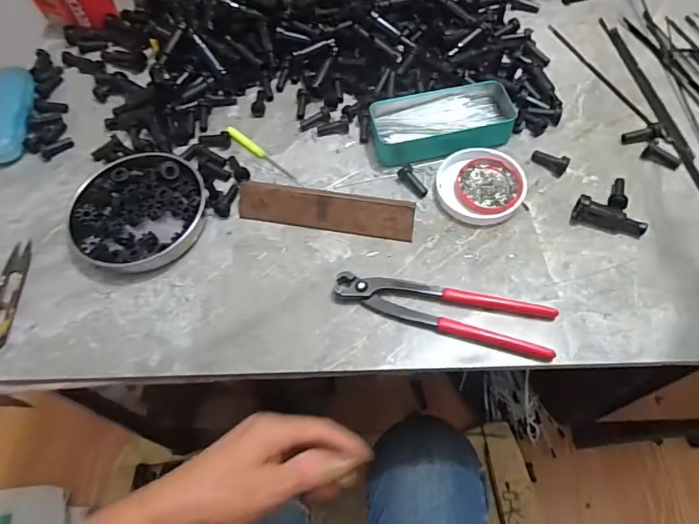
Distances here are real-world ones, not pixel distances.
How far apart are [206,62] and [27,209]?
0.273 m

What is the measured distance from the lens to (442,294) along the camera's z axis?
17.61 inches

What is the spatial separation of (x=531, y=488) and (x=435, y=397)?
0.915 ft

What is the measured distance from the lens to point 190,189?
1.709ft

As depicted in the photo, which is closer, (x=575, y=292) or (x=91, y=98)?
(x=575, y=292)

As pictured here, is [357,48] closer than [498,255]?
No

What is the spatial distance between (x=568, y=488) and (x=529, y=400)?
206 millimetres

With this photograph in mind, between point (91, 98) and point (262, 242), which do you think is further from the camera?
point (91, 98)

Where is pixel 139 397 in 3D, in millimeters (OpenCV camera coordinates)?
(-499, 322, 1137)

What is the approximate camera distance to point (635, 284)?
17.91 inches

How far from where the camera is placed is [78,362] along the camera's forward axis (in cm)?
44.7

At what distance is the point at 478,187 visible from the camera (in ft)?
1.666

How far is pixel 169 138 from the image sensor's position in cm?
56.9

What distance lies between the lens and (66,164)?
1.889 feet

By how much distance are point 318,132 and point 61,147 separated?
313 millimetres

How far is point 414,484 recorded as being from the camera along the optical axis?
0.558m

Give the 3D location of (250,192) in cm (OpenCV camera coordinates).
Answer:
(-10.3, -7.3, 50.0)

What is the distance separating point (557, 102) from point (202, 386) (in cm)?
95.6

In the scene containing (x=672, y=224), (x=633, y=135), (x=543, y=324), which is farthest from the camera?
(x=633, y=135)

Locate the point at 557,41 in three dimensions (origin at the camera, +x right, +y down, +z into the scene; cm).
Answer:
(27.1, -28.8, 63.3)

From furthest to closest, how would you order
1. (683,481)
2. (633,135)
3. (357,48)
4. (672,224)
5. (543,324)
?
(683,481), (357,48), (633,135), (672,224), (543,324)

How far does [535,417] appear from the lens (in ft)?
3.602

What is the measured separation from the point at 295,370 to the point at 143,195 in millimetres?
262
